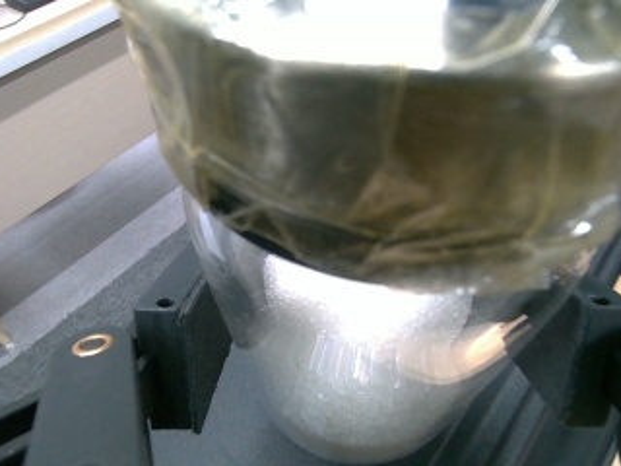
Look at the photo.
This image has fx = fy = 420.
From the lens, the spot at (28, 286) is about 4.7 ft away.
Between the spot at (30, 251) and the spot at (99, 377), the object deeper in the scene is the spot at (30, 251).
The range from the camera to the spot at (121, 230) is 5.1 ft.
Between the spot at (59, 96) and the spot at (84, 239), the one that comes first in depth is the spot at (59, 96).
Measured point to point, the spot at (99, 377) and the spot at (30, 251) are 5.9 ft apart.
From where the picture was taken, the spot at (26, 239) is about 5.3 ft away.
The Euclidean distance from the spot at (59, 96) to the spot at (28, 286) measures 2.3 ft.
